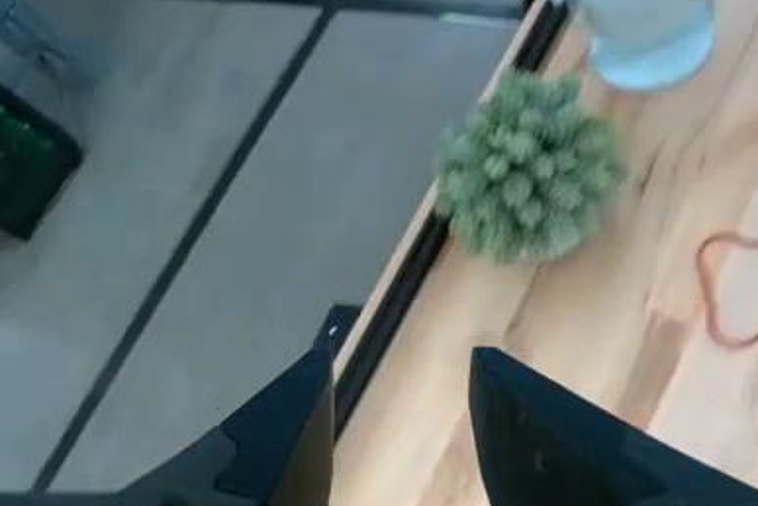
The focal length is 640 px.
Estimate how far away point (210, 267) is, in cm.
197.5
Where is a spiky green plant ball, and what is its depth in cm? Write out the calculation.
Pixel: (529, 169)
Edge pixels: (464, 242), (588, 113)
Size in the image = sqrt((588 - 464)**2 + (242 - 113)**2) = 179 px
True size ~ 12.9 cm
Distance = focal length * true size / size in the image = 640 * 12.9 / 179 = 46.1 cm
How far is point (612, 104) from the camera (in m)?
0.58
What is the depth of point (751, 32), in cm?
54.6
